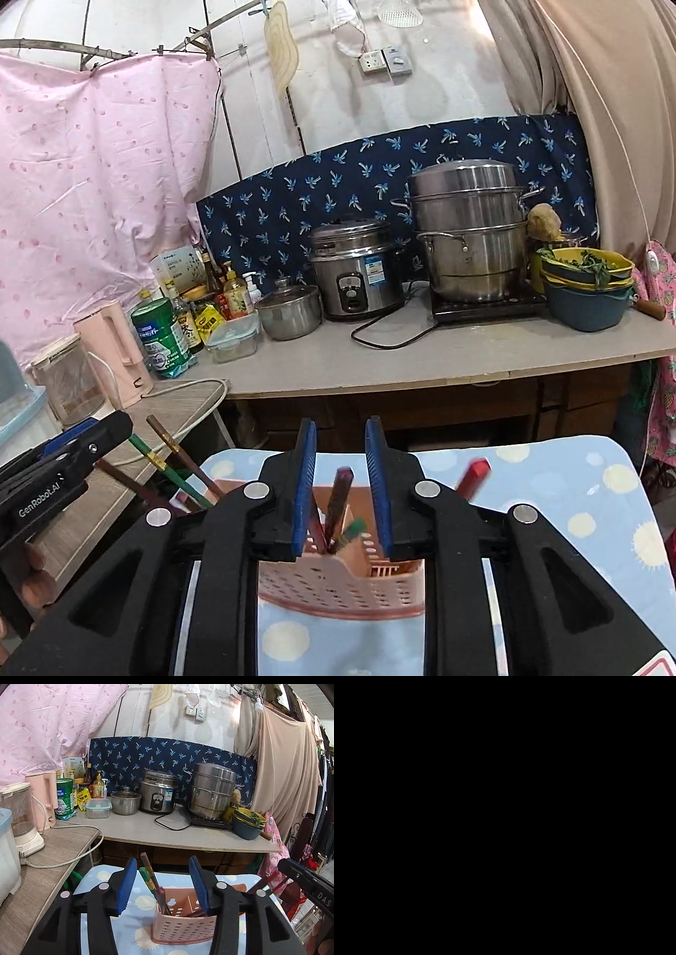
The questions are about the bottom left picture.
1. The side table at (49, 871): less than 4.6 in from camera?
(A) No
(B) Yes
A
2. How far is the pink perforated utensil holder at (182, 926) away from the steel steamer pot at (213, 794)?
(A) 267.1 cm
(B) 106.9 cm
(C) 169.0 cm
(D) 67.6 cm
D
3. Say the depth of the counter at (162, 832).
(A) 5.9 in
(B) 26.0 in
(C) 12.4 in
B
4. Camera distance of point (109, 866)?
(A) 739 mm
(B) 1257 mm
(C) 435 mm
C
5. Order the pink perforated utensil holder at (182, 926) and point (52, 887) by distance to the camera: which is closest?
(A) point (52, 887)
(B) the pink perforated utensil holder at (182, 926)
B
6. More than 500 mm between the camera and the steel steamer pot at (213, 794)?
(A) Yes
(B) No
A
